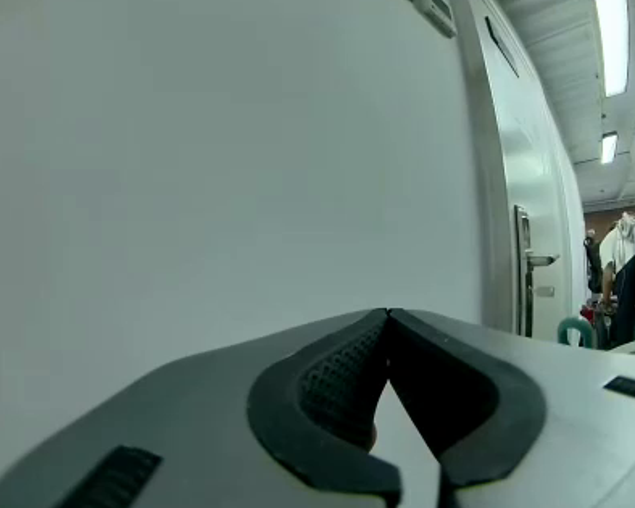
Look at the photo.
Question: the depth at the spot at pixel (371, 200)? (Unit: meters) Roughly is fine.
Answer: 0.20 meters

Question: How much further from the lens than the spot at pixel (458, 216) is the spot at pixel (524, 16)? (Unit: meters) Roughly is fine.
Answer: 0.42 meters

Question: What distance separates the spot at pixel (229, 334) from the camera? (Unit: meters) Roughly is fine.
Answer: 0.15 meters

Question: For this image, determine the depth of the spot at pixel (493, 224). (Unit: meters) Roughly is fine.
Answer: 0.34 meters

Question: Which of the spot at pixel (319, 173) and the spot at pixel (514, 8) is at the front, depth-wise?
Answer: the spot at pixel (319, 173)

